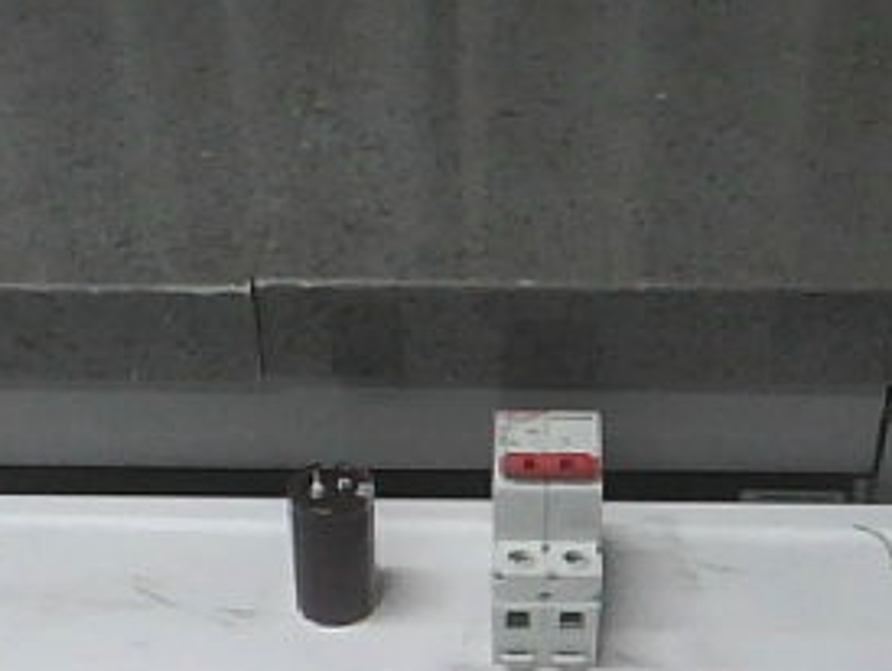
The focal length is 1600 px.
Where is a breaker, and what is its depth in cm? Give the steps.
Pixel: (548, 451)
Edge pixels: (546, 412), (546, 662)
Size in pixels = 662 - 412 = 250 px
Physical size ≈ 8.5 cm
Depth = focal length * physical size / size in pixels = 1600 * 8.5 / 250 = 54.4 cm
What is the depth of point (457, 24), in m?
0.747
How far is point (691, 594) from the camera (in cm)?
57.1
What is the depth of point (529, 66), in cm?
70.6
